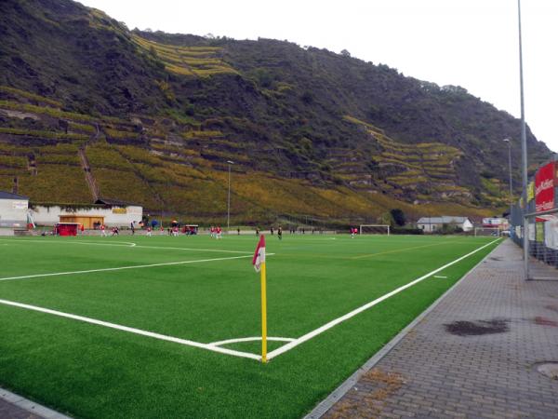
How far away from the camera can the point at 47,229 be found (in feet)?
170

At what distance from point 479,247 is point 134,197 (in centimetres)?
6269

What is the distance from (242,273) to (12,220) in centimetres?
4532

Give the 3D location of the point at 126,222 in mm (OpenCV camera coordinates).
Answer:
(-23453, 1936, 61906)

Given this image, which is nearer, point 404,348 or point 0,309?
point 404,348

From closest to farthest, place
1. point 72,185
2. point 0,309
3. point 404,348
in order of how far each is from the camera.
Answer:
point 404,348
point 0,309
point 72,185

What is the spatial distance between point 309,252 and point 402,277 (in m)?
11.2

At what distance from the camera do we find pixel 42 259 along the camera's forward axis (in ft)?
60.2

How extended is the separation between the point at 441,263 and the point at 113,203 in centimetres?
5363

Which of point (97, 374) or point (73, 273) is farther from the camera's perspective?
point (73, 273)

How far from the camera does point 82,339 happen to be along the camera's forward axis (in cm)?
620

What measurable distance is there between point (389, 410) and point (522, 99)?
63.2ft

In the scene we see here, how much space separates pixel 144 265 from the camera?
16438mm

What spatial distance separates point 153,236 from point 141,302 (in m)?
40.4

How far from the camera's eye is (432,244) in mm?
41156

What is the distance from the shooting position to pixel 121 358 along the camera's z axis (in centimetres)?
538

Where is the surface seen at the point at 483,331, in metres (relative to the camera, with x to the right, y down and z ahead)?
(3.78, 2.25, 7.43)

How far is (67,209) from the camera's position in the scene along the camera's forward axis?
57.7 metres

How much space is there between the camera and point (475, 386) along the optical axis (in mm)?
4785

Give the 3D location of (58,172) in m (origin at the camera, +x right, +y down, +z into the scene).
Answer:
(-41.31, -6.87, 75.06)

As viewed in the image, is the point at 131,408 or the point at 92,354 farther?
the point at 92,354

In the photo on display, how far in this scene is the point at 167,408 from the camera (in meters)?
4.03

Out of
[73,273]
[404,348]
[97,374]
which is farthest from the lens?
[73,273]
